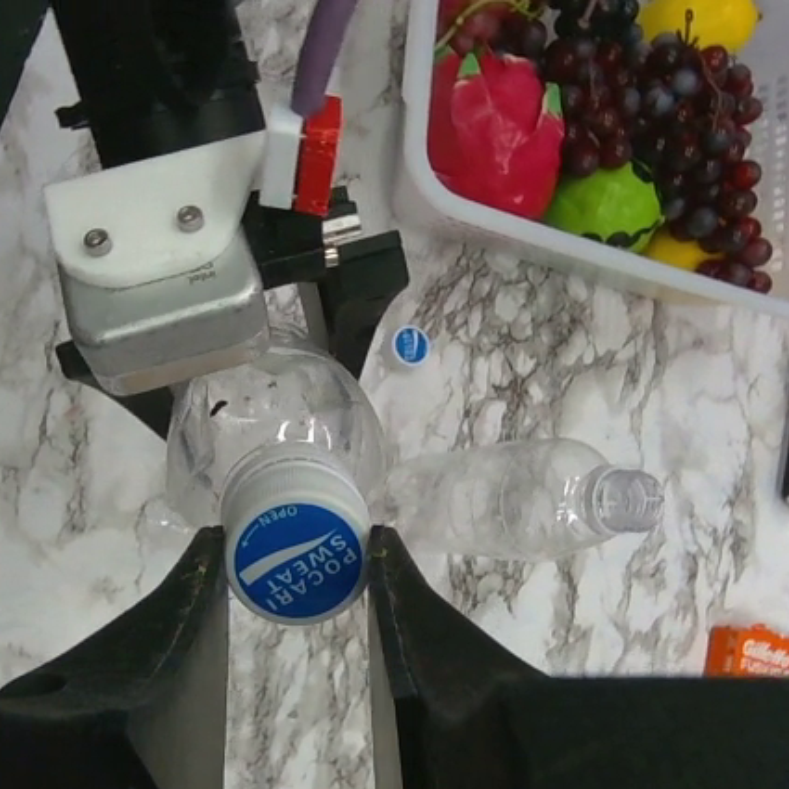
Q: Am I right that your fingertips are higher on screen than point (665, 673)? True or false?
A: True.
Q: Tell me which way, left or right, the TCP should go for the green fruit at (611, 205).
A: Right.
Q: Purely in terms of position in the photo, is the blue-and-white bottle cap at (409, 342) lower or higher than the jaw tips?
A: Higher.
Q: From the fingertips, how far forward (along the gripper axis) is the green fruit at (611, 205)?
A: 35.8 cm.
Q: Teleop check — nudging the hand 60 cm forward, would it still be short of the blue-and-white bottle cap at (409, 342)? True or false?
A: False.
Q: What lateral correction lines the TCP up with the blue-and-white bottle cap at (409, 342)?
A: Right by 6.0 cm.
